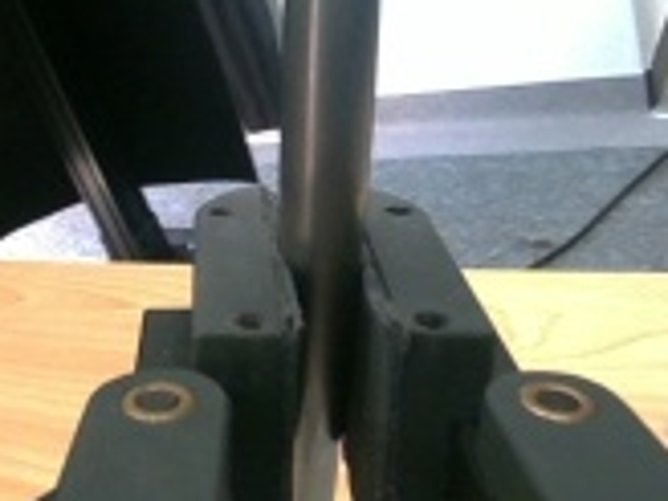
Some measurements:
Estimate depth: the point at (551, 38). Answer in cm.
~173.7 cm.
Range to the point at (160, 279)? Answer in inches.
~20.2 in.
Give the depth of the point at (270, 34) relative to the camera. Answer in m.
~1.981 m.
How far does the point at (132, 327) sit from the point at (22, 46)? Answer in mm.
~1135 mm.
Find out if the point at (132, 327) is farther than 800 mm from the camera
No.
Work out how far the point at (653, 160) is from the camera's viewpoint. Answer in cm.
~156.4 cm.
